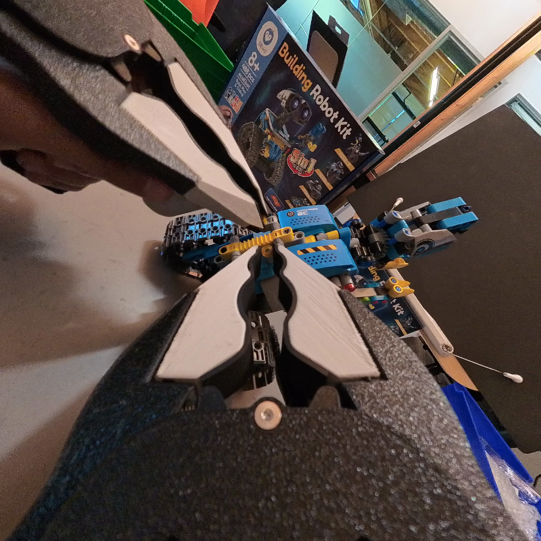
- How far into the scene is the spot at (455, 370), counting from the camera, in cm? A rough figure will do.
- about 33cm
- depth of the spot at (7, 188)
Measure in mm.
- about 174mm
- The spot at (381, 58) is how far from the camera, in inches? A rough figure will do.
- about 127in
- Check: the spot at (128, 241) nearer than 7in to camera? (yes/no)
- no
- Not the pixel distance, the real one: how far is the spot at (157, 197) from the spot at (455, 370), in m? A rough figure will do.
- about 0.43m
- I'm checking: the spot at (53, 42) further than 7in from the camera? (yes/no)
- no
